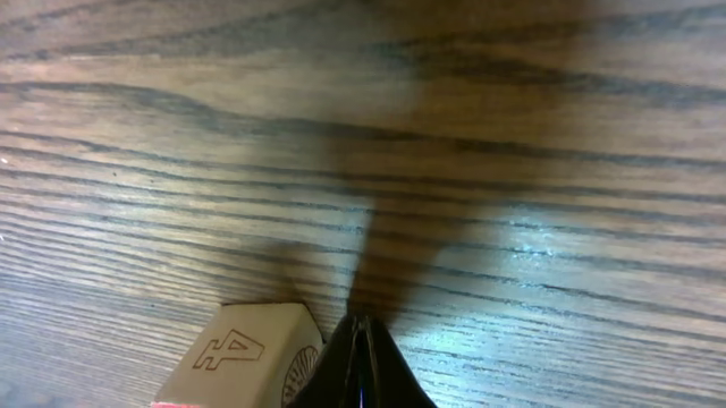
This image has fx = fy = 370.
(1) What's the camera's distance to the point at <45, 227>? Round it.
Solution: 11cm
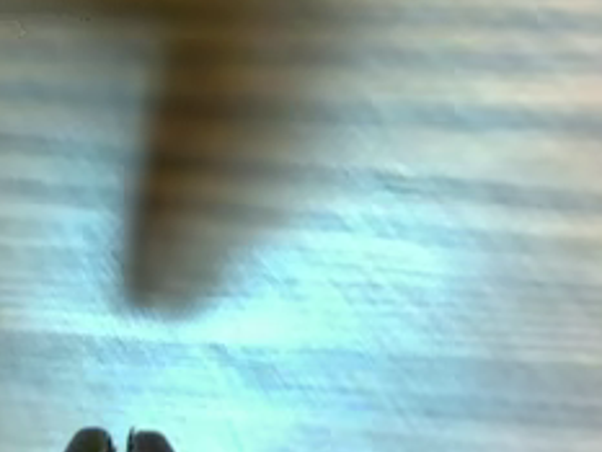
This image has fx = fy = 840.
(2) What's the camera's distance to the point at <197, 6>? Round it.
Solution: 8cm
